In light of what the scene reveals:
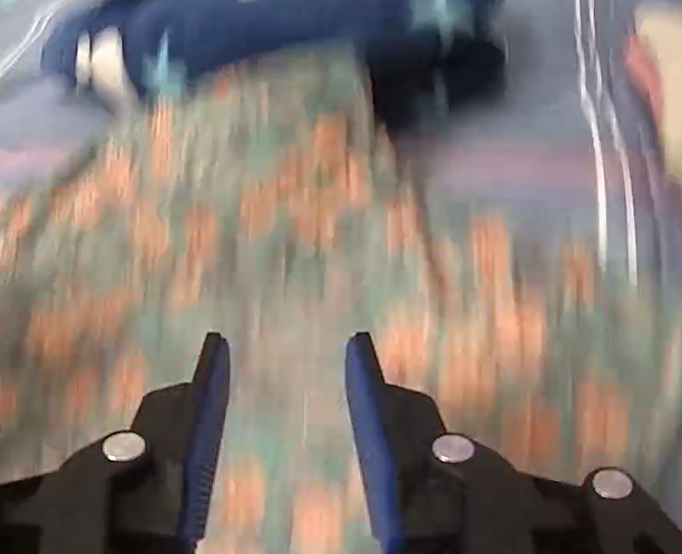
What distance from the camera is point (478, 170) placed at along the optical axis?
248 mm

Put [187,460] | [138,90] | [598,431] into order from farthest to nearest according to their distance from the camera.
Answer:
[138,90]
[598,431]
[187,460]

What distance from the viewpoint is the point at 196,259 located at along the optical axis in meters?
0.229

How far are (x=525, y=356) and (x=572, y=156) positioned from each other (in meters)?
0.121

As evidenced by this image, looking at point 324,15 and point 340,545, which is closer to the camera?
point 340,545

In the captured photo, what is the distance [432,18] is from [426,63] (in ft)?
0.090

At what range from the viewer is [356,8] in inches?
10.15

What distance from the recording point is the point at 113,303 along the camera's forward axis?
0.746ft

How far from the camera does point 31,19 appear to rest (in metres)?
0.525

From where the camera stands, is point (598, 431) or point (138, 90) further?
point (138, 90)

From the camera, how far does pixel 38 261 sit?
0.255 meters

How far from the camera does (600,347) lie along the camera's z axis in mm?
164

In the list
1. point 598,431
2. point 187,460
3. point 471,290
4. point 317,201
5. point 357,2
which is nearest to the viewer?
point 187,460

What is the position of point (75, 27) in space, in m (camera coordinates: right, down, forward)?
(-0.223, -0.208, 0.376)

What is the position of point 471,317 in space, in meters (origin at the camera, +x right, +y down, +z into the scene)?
(0.048, 0.015, 0.193)

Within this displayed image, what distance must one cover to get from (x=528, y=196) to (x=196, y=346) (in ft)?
0.506

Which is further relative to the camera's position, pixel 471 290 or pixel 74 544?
pixel 471 290

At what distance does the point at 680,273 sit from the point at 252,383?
170mm

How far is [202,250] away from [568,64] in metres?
0.295

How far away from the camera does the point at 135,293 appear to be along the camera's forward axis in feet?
0.746

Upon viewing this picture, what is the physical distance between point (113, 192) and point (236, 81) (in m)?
0.091

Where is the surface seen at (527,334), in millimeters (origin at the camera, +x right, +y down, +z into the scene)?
(66, 21, 181)

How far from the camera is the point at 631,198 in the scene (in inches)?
8.30
